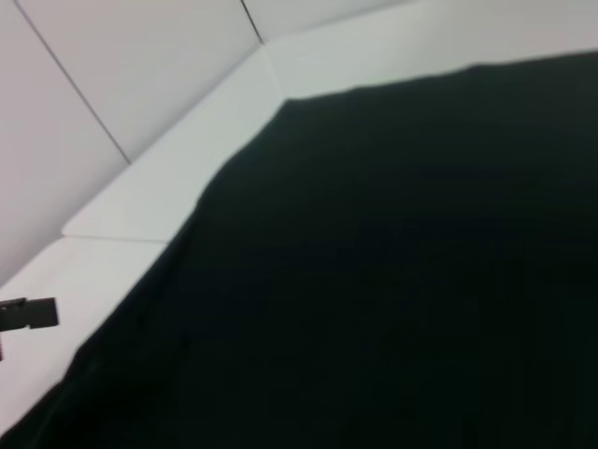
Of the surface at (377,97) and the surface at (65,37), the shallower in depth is the surface at (377,97).
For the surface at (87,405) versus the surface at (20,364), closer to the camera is the surface at (87,405).
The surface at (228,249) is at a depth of 23 inches.
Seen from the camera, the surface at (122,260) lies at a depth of 27 inches.
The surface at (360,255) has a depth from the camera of 19 inches.
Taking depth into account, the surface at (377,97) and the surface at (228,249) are 12 inches apart.
